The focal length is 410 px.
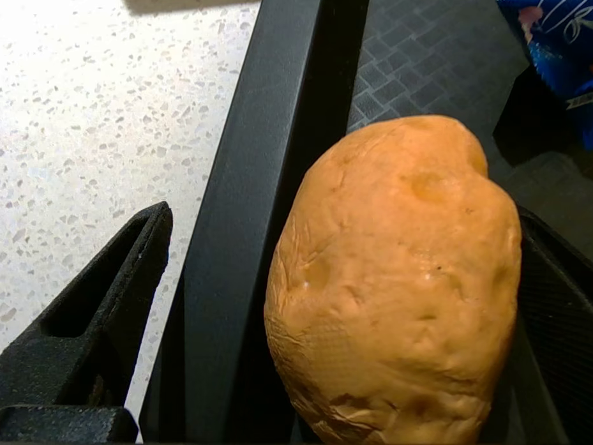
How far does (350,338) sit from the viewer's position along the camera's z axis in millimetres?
86

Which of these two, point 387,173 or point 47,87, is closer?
point 387,173

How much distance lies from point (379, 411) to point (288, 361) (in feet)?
0.075

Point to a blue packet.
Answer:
(575, 59)

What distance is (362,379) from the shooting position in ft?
0.280

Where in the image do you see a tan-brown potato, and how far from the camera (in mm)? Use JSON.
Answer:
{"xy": [397, 283], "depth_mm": 85}

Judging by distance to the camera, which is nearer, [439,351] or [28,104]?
[439,351]

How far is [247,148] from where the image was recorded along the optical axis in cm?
14.1

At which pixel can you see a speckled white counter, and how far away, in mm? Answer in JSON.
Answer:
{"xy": [14, 123], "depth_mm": 208}

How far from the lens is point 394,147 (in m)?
0.100

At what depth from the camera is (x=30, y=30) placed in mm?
230

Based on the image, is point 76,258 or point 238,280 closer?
point 238,280

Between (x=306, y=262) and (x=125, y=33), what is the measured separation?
188 mm

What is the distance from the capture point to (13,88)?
216mm

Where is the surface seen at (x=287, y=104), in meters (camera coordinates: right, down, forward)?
(-0.003, -0.041, 0.144)

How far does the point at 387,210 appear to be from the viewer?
0.297 ft

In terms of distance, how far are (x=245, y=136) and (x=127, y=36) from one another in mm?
123

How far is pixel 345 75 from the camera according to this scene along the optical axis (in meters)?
0.172

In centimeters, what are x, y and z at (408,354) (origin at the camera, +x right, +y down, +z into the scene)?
(2.3, 2.7, 8.3)

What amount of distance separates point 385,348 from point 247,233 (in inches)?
2.40
